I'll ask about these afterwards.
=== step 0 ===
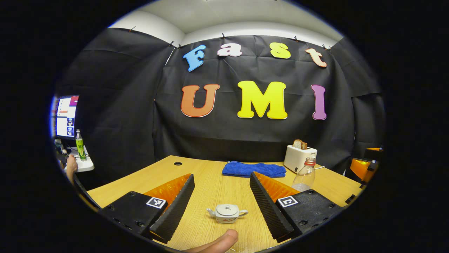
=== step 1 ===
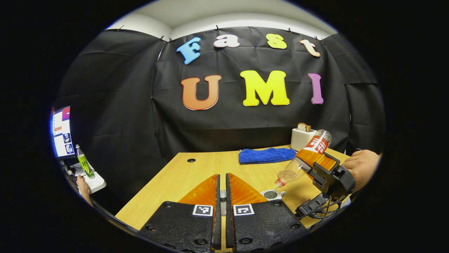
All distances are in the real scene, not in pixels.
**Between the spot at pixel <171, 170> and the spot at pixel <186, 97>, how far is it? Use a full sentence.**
As the crow flies, the spot at pixel <186, 97> to the spot at pixel <171, 170> is 22.5 inches.

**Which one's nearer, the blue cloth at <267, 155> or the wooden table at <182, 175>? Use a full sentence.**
Between the wooden table at <182, 175> and the blue cloth at <267, 155>, the nearer to the camera turns out to be the wooden table.

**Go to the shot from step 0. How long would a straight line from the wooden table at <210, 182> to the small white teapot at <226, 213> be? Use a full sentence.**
As the crow flies, the wooden table at <210, 182> to the small white teapot at <226, 213> is 10.6 inches.

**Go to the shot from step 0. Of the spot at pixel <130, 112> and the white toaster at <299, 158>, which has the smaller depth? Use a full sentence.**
Comparing the spot at pixel <130, 112> with the white toaster at <299, 158>, the nearer to the camera is the white toaster at <299, 158>.

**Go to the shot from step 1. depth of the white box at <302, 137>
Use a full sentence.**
In camera coordinates, the white box at <302, 137> has a depth of 22.6 inches.

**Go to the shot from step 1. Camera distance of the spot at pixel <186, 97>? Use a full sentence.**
Looking through the camera, the spot at pixel <186, 97> is about 30.2 inches away.

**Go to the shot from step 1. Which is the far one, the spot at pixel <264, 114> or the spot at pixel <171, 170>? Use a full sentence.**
Between the spot at pixel <171, 170> and the spot at pixel <264, 114>, the one that lies farther from the camera is the spot at pixel <264, 114>.

